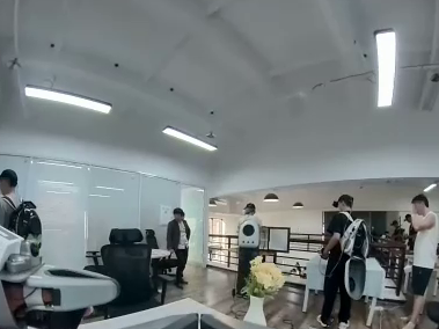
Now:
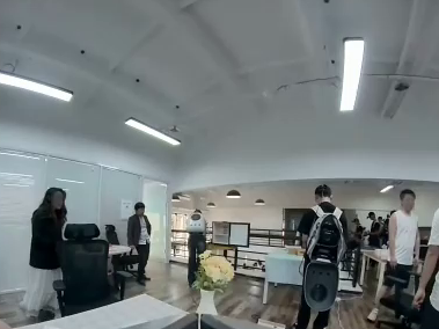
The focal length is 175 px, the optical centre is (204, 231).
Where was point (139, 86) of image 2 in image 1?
[174, 95]
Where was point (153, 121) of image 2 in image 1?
[189, 128]
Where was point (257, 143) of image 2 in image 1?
[294, 144]
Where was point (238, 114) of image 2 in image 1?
[272, 116]
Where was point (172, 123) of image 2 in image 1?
[208, 129]
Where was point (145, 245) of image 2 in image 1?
[184, 249]
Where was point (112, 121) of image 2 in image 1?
[150, 130]
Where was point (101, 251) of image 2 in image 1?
[143, 255]
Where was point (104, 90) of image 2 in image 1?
[140, 101]
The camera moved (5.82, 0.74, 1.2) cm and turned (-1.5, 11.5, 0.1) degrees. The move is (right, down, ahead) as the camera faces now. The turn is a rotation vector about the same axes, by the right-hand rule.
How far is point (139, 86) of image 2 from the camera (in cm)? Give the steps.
Match in image 1: (174, 95)
Lens distortion: too large to triangulate
Depth ≈ 248.9 cm
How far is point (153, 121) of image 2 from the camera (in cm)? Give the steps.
Match in image 1: (189, 128)
Lens distortion: too large to triangulate
Depth ≈ 349.1 cm
